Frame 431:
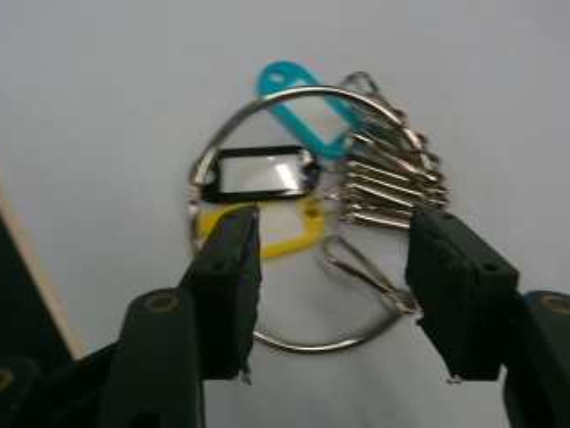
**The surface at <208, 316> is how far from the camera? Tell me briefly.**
7.2 centimetres from the camera.

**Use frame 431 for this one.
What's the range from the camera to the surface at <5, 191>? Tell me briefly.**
14.7 centimetres, roughly.

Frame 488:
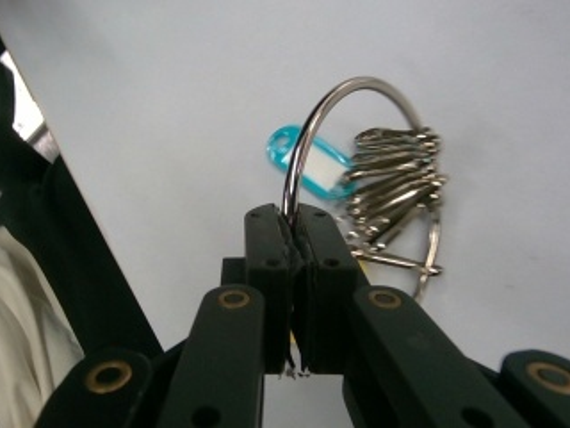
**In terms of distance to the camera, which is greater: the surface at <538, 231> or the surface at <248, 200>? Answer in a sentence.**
That would be the surface at <248, 200>.

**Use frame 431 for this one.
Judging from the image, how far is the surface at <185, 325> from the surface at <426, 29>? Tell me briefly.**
Around 16.0 centimetres.

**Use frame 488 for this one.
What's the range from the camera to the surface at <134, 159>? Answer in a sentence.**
Its depth is about 22.0 centimetres.

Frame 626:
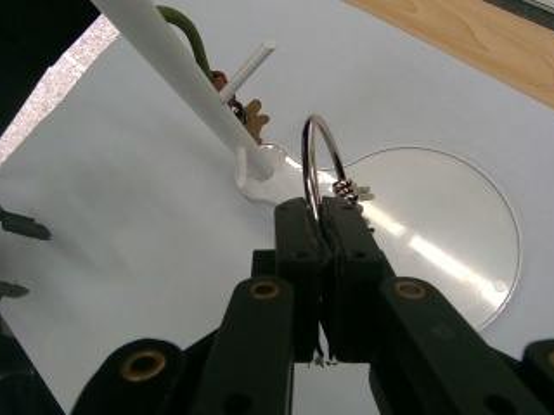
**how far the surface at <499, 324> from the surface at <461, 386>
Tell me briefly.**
29.0 centimetres or so.

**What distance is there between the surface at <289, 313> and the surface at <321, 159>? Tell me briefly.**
30.2 centimetres or so.

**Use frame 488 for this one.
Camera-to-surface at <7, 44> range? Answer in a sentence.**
The depth is 28.2 centimetres.

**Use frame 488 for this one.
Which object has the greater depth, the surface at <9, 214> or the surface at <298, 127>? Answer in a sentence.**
The surface at <9, 214> lies farther out.

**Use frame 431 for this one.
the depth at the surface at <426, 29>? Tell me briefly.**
Roughly 16.4 centimetres from the viewpoint.

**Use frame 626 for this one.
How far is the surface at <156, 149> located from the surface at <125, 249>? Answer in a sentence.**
My estimate is 11.3 centimetres.

